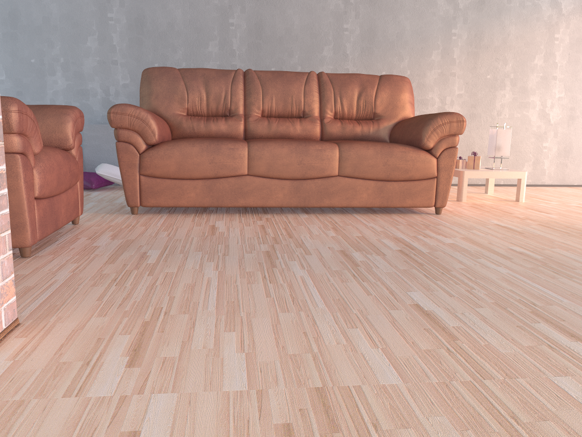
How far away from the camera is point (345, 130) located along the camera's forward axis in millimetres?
3664

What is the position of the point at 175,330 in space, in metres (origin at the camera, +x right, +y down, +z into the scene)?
(-0.30, 0.29, 1.33)

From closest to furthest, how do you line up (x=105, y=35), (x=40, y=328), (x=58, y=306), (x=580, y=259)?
(x=40, y=328) → (x=58, y=306) → (x=580, y=259) → (x=105, y=35)

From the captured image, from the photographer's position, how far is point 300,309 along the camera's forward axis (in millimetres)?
1500

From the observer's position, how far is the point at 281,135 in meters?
3.60

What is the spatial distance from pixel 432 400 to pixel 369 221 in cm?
201

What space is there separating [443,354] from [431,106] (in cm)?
407

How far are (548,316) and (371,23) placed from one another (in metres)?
3.84

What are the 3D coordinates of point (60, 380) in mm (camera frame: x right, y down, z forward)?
(-482, 338, 1054)

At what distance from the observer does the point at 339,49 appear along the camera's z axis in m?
4.69

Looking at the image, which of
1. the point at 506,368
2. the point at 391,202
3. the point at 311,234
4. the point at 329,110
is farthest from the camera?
the point at 329,110

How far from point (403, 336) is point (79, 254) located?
4.60 feet

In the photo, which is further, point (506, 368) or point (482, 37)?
point (482, 37)

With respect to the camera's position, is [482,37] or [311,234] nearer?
[311,234]

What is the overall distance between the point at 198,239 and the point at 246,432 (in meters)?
1.59

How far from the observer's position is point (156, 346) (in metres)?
1.23

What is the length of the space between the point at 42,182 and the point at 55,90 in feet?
9.20

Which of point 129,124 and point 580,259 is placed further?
point 129,124

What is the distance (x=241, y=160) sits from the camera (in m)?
3.03

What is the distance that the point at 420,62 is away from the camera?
15.8 ft

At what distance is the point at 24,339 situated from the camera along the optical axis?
4.10 feet

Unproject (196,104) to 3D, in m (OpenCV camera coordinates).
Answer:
(-0.68, -0.82, 3.62)

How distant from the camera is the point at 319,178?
3.13 m
